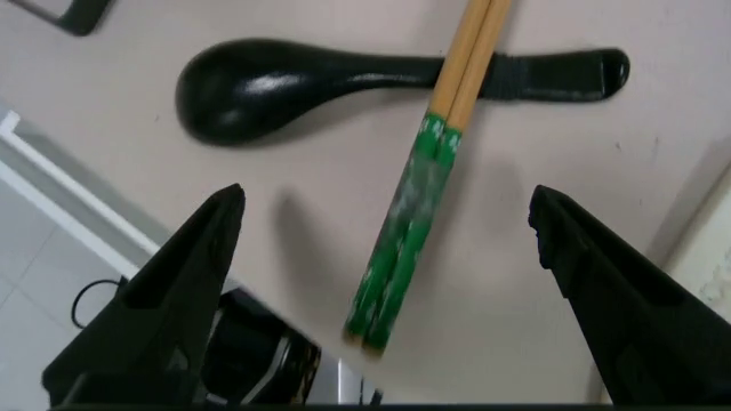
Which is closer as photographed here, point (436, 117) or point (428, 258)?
point (436, 117)

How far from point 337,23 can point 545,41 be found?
0.271 feet

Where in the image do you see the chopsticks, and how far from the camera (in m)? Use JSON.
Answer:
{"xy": [440, 160], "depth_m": 0.117}

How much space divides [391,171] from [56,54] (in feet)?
0.511

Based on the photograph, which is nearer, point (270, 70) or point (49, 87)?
point (270, 70)

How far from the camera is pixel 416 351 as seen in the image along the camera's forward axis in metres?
0.147

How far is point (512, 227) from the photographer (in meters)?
0.144

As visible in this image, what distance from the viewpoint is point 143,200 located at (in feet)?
0.520

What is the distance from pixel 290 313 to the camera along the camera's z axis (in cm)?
15.2

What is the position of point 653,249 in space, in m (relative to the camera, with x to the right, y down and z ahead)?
(0.111, 0.016, 0.139)

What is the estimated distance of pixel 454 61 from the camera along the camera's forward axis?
121 millimetres

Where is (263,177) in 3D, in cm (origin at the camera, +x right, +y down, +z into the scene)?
(-4.0, -1.2, 15.3)

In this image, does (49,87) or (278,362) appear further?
(278,362)

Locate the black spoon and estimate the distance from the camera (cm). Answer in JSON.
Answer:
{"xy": [286, 85], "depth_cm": 12.7}

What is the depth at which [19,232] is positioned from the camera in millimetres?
1019

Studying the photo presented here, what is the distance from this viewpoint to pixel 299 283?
152mm

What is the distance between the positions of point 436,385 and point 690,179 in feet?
0.408

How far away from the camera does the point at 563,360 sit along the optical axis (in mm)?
142

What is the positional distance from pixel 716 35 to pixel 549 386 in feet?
0.483
